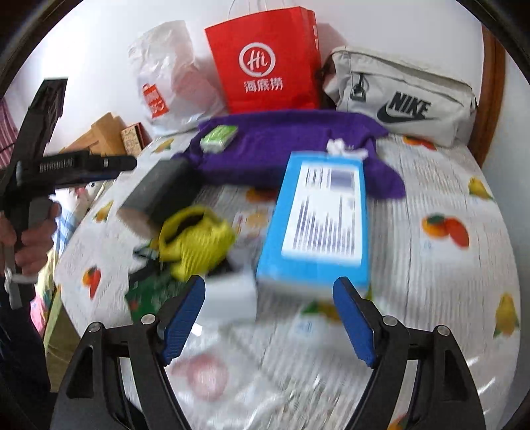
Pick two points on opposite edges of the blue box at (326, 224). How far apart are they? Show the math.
True size ≈ 8.8 cm
Endpoints: (268, 226), (368, 224)
Size in pixels = √((368 - 268)² + (226 - 224)²) = 100 px
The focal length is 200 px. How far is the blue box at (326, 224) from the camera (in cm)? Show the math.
Depth = focal length × true size / size in pixels = 200 × 8.8 / 100 = 17.6 cm
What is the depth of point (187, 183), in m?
0.283
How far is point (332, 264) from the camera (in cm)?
14.7
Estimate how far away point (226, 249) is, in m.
0.162
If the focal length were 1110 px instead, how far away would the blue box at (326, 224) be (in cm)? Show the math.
Depth = focal length × true size / size in pixels = 1110 × 8.8 / 100 = 97.7 cm
